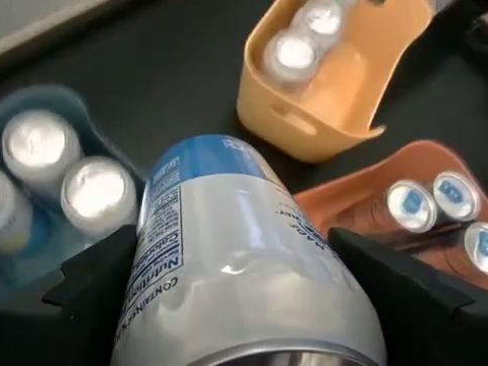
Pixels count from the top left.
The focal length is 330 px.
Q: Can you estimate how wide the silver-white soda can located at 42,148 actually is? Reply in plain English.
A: Edge to edge, the silver-white soda can located at 42,148 spans 61 mm.
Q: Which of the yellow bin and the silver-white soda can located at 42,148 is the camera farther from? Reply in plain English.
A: Depth comparison of the yellow bin and the silver-white soda can located at 42,148: the farther is the yellow bin.
